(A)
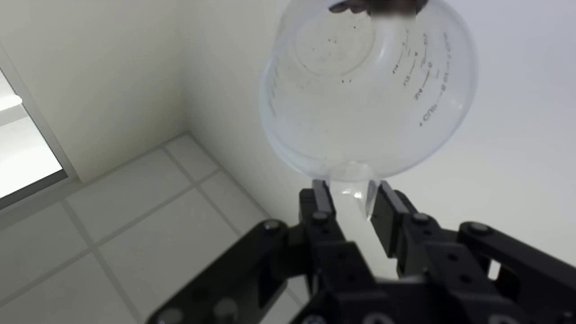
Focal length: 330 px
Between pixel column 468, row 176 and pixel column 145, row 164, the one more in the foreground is pixel column 468, row 176.
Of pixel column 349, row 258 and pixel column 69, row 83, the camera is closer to pixel column 349, row 258.
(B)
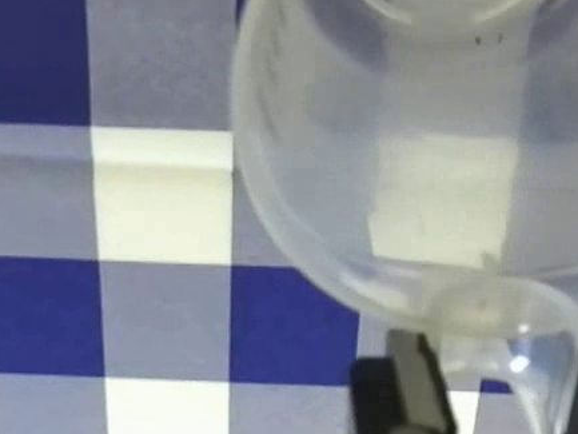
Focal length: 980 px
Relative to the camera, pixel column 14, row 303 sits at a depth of thirty-one centimetres.
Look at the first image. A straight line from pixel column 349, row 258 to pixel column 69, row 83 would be one hundred ten centimetres long.
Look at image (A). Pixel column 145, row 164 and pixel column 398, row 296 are one hundred forty-eight centimetres apart.
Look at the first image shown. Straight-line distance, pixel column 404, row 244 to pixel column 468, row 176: fifty-four centimetres.
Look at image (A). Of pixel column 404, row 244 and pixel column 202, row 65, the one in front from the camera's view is pixel column 404, row 244.
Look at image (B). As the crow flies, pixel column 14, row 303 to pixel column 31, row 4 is nine centimetres.
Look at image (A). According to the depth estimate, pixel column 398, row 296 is nine centimetres from the camera.
